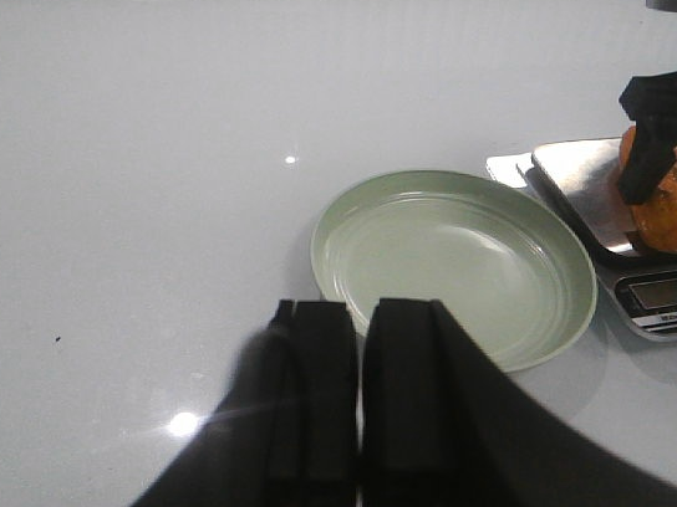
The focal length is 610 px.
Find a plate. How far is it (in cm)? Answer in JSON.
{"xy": [457, 239], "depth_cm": 46.8}
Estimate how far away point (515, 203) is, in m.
0.484
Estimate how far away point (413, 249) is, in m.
0.455
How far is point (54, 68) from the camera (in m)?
0.632
